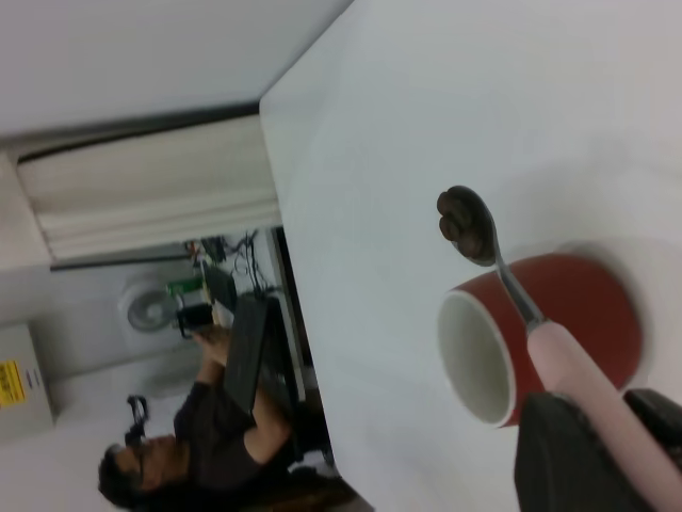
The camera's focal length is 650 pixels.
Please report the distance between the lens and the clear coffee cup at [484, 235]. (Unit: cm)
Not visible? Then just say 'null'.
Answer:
null
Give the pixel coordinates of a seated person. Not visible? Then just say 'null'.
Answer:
[204, 428]
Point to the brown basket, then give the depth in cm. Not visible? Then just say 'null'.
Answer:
null
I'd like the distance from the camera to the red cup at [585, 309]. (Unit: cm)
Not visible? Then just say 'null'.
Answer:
About 33.8cm
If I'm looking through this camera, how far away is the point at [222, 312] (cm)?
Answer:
About 214.0cm
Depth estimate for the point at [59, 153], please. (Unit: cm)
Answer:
About 88.1cm
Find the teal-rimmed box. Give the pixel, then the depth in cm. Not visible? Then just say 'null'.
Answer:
null
